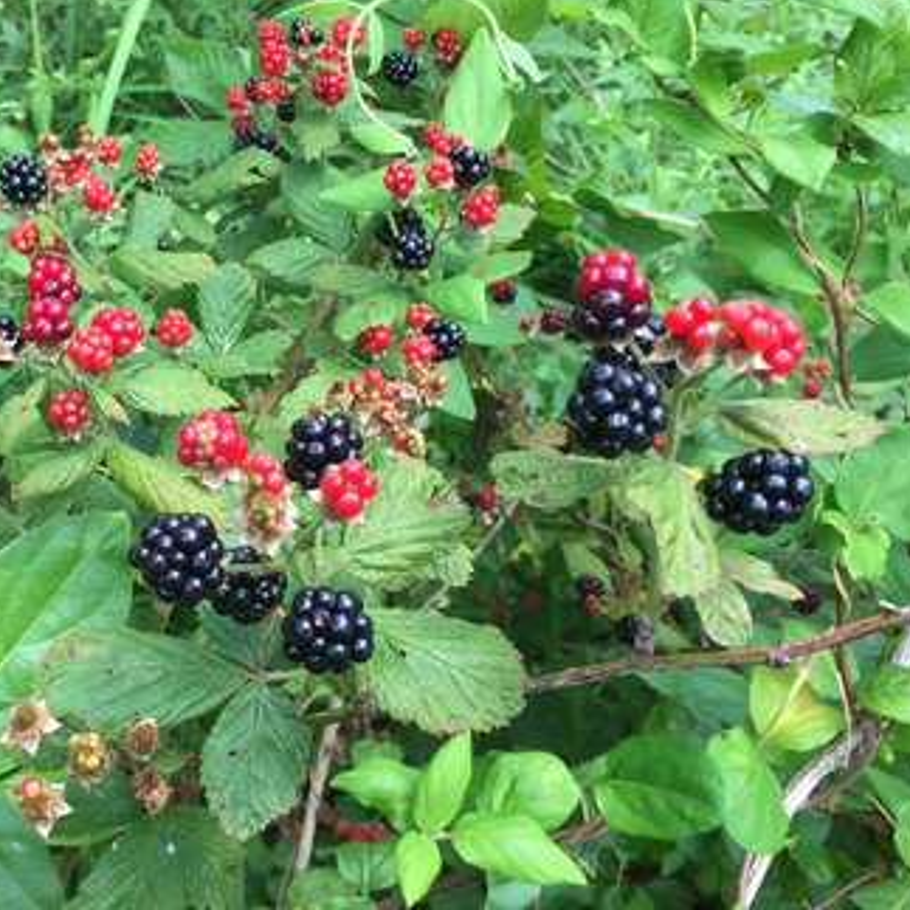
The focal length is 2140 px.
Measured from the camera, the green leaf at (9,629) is 0.417 metres away.
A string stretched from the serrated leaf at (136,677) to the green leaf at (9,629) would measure 0.028 metres.
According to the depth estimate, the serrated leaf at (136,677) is 0.409 metres from the camera.
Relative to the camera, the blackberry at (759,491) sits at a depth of 0.410 metres.
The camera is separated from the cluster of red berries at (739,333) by 0.393 metres.
